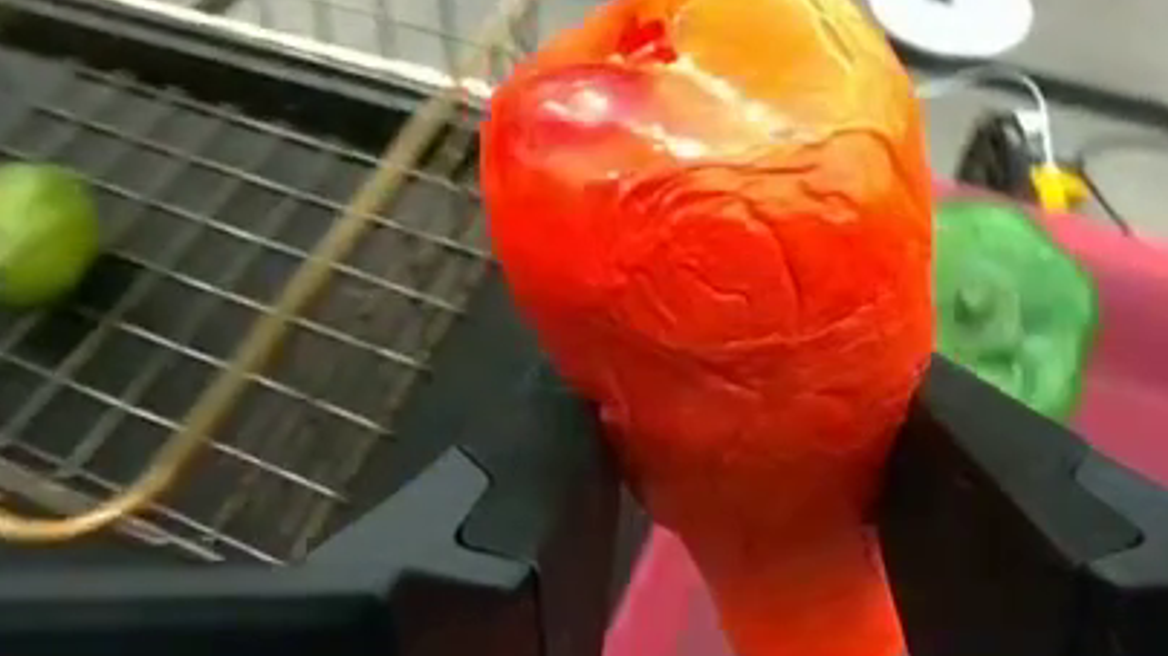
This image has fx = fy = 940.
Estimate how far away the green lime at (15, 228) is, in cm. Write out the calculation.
Physical size ≈ 5.0 cm
Edge pixels: (15, 163), (15, 304)
Size in the image = 304 − 163 = 141 px
Depth = focal length × physical size / size in the image = 940 × 5.0 / 141 = 33.3 cm
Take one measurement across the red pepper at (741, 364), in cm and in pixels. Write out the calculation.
Physical size ≈ 3.4 cm
Edge pixels: (614, 443), (929, 249)
Size in the image = √((929 − 614)² + (443 − 249)²) = 370 px
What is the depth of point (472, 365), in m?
0.33
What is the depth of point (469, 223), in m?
0.37
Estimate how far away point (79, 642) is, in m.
0.04
